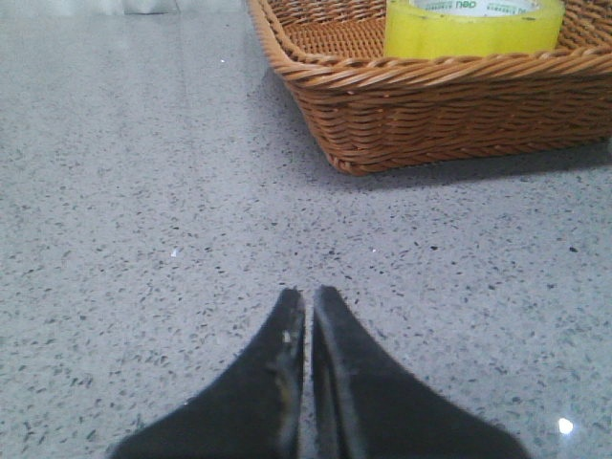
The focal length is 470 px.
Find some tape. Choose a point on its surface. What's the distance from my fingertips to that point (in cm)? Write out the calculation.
Where the fingertips would meet: pixel (304, 344), depth ~ 11.6 cm
Tape: pixel (426, 29), depth ~ 28.0 cm
Forward = object depth - fingertip depth = 28.0 - 11.6 = 16.4 cm
Right of the fingertips ~ 7.1 cm
Down from the fingertips ~ -14.0 cm
Total distance = sqrt(forward**2 + right**2 + down**2) = sqrt(16.4**2 + 7.1**2 + (-14.0)**2) = 22.7 cm
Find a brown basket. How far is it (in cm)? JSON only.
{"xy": [379, 114], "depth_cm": 22.2}
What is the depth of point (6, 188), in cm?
25.4
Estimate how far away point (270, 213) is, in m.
0.230
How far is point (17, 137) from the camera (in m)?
0.306
